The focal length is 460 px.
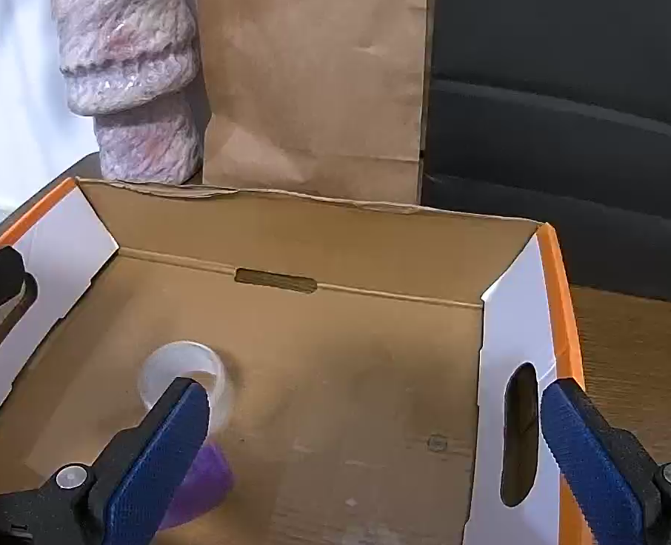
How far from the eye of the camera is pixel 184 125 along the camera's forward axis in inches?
15.38

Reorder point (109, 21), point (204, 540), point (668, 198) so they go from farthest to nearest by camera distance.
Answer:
point (109, 21) > point (668, 198) > point (204, 540)

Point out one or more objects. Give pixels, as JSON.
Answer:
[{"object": "clear tape roll", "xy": [187, 370]}]

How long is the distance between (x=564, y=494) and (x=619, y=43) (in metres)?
0.224

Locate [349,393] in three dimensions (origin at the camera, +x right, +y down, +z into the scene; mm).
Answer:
(7, 63, 232)

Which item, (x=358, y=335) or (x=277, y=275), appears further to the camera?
(x=277, y=275)

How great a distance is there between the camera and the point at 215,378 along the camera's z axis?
233mm

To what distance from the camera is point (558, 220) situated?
264 mm

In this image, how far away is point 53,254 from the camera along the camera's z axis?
273mm

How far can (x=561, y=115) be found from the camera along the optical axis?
22.7 centimetres

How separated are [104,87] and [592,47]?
349 mm

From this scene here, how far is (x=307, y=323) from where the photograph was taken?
0.271 metres

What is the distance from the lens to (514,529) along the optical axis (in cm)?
13.6

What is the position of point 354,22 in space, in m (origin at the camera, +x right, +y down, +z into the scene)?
(0.010, -0.169, 0.275)

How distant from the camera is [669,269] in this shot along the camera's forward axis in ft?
0.819

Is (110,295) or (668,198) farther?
(110,295)

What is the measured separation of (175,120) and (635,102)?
363mm

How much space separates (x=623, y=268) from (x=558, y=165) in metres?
0.089
